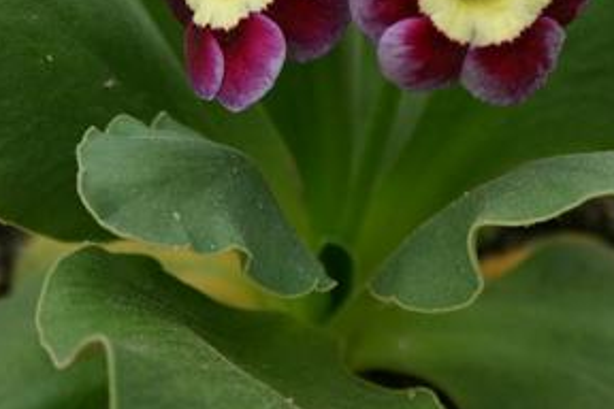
depth reading for the flower stem at pixel (372, 156) - 31 cm
pixel (544, 126) depth from viewpoint - 31 cm
pixel (461, 64) depth value - 27 cm
distance from pixel (544, 126) to the flower stem at pixel (372, 156) - 2 cm
depth at pixel (459, 139) - 31 cm
camera depth of pixel (41, 1) - 29 cm
